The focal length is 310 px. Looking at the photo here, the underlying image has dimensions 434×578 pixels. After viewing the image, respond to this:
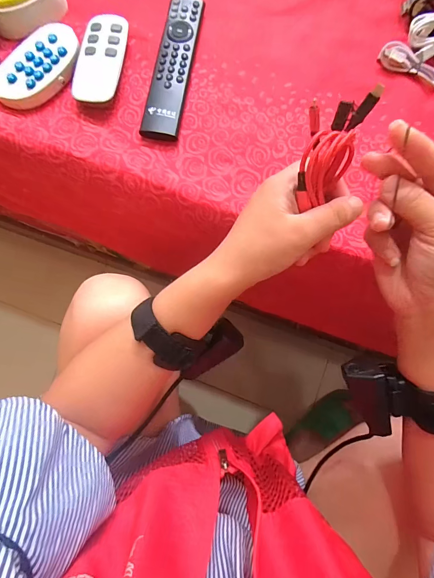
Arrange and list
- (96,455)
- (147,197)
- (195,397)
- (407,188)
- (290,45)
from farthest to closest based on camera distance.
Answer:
(195,397), (290,45), (147,197), (96,455), (407,188)

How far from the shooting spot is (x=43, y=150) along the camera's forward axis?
33.5 centimetres

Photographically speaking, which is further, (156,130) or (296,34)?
(296,34)

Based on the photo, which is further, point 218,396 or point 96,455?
point 218,396

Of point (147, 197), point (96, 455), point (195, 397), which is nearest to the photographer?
point (96, 455)

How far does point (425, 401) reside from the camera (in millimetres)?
245

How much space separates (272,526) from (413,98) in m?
0.479

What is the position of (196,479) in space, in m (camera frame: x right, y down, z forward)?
(-0.019, 0.174, 0.283)

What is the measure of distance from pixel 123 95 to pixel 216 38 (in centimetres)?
13.2

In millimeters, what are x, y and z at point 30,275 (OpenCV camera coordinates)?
(-786, -57, 1288)

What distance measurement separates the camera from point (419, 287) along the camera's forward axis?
0.222m

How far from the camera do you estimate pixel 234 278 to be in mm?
235

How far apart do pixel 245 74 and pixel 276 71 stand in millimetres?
36

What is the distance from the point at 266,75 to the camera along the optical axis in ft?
1.181

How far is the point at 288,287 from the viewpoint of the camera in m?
0.479

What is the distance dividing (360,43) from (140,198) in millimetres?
323

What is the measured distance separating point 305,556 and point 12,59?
1.860ft

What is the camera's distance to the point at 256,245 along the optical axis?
0.231m

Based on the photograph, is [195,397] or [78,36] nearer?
[78,36]

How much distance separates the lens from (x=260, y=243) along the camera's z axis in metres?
0.230

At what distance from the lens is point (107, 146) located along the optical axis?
0.334 metres

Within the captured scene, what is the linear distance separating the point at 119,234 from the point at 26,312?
1.110 metres

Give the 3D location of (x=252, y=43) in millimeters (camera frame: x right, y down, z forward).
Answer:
(42, -289, 368)
